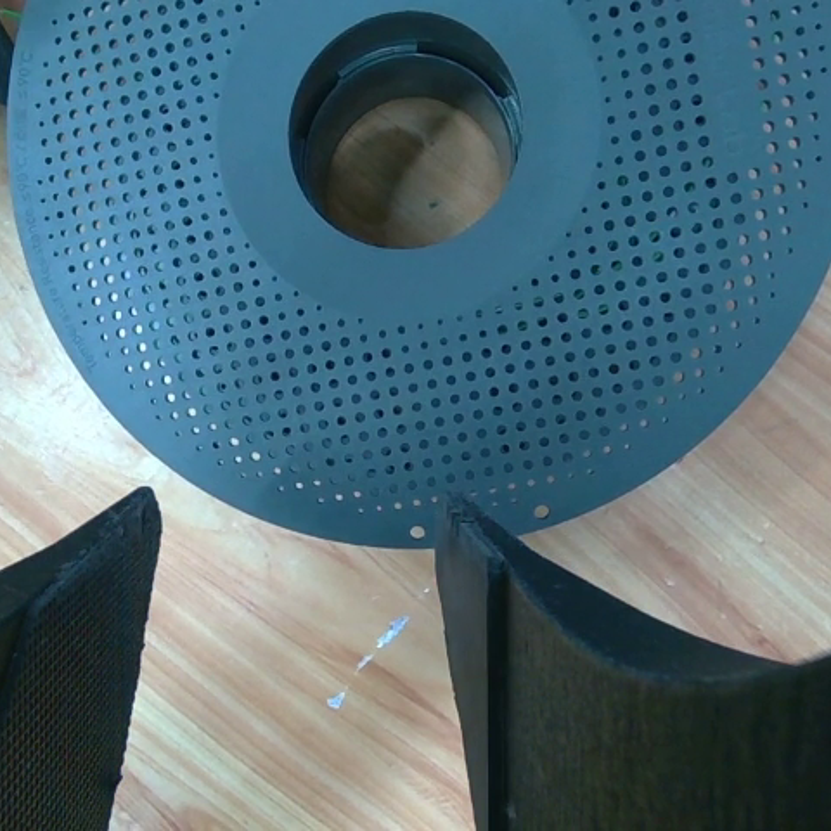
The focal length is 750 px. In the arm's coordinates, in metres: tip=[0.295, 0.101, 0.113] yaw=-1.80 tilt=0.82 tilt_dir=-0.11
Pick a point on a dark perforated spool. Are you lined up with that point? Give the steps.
Dark perforated spool: pixel (506, 364)
Spot straight below the gripper: (324, 481)
Offset right in the image ~ 0.043 m
Offset up in the image ~ 0.030 m
Image right, in the arm's axes = (cos(yaw), sin(yaw)) = (cos(-1.80), sin(-1.80)) = (-0.227, -0.974)
Image up, in the arm's axes = (-sin(yaw), cos(yaw)) = (0.974, -0.227)
Move = offset right * image right + offset up * image up = 0.043 * (-0.227, -0.974) + 0.030 * (0.974, -0.227) = (0.019, -0.049) m
Goal = tip + move = (0.295, 0.101) + (0.019, -0.049) = (0.314, 0.052) m
Distance to move = sqrt(0.019**2 + (-0.049)**2) = 0.053 m
Lined up (within 0.02 m)? 0.053 >= 0.02, so no
